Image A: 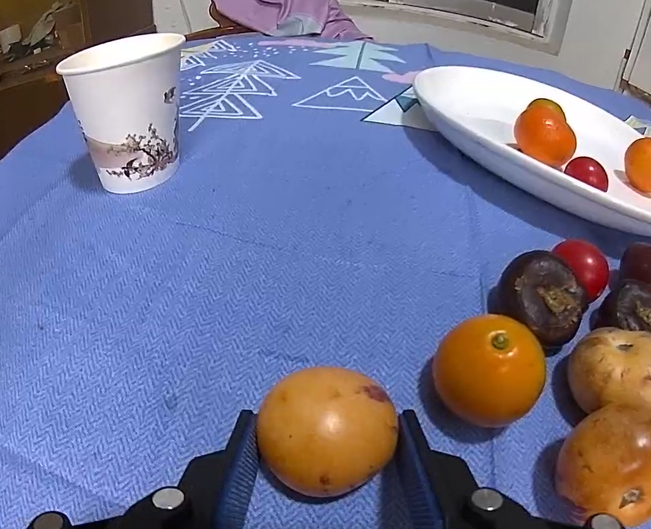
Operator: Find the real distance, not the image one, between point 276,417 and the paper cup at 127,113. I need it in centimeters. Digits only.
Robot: 17.3
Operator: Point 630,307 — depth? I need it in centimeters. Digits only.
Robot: 14.7
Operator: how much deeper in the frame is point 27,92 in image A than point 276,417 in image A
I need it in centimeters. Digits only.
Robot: 63.5
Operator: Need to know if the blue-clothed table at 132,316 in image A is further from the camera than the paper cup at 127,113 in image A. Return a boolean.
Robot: False
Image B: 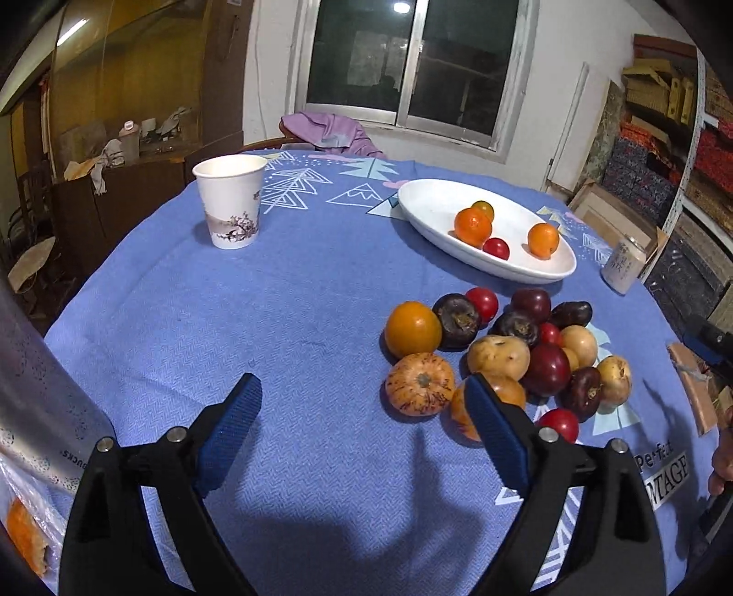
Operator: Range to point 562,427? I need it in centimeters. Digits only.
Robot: 13.2
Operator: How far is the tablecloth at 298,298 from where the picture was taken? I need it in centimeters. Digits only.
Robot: 22.2
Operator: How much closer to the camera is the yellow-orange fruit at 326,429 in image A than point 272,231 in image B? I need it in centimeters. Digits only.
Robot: 19.7
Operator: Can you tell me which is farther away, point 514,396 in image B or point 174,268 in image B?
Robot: point 174,268 in image B
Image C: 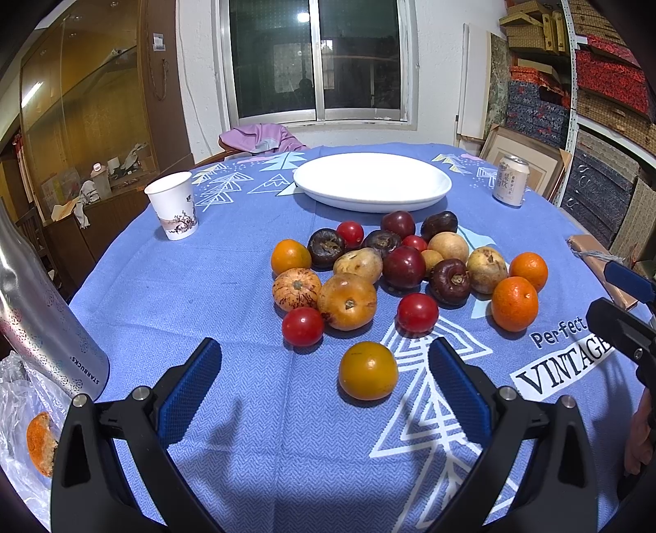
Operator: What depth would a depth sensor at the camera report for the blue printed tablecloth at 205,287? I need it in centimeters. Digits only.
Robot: 24.0
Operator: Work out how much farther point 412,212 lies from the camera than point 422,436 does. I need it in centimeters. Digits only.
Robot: 21.6
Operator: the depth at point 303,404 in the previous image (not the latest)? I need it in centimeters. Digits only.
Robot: 15.7
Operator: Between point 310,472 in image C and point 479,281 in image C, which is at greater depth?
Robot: point 479,281 in image C
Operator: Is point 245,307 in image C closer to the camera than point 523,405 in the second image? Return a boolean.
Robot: False
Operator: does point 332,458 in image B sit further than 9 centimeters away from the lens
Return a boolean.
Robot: True
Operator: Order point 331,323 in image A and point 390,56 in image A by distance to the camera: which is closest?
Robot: point 331,323 in image A
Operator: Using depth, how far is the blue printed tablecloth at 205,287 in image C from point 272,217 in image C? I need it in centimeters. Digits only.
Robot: 15.1
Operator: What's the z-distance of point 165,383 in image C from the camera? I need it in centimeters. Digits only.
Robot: 6.9
